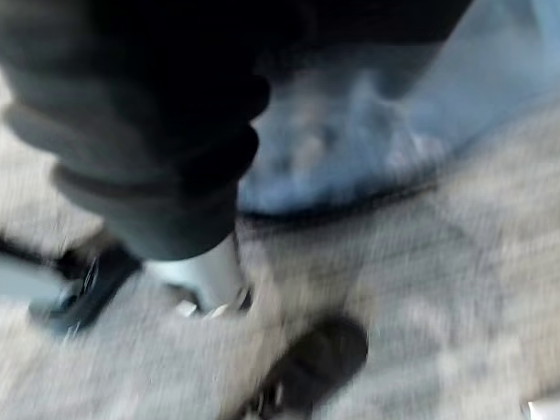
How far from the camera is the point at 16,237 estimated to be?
282 millimetres

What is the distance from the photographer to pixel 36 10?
87mm

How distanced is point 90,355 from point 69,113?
0.22 meters

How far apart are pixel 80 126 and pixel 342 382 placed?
22.0 centimetres

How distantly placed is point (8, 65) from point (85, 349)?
23.3cm

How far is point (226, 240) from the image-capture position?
18.3cm

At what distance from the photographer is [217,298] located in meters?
0.20

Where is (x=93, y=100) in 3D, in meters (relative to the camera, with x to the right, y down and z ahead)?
(-0.069, -0.041, 0.107)

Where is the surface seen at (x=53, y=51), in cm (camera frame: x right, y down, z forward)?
(-7.4, -5.2, 9.4)

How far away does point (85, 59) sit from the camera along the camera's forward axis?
0.322 feet

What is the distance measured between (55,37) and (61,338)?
0.25 meters

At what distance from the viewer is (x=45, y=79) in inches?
3.94

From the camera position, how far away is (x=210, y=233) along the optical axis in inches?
6.65

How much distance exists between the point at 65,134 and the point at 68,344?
0.707 ft

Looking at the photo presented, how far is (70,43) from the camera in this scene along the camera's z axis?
94 mm

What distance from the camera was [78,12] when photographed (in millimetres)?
91

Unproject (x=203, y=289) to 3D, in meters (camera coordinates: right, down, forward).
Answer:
(-0.052, 0.054, 0.193)
